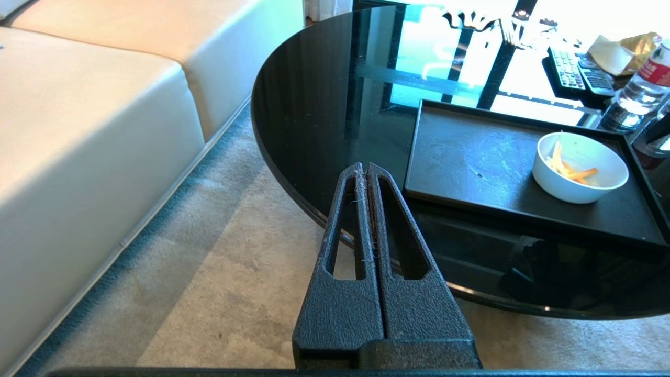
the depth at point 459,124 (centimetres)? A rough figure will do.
62 centimetres.
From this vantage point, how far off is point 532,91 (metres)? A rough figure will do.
0.72 metres.
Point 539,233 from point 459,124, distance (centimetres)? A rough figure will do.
24 centimetres.
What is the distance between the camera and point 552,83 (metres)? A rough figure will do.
0.75 metres.
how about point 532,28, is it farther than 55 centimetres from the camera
Yes.
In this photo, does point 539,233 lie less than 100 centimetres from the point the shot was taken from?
Yes.
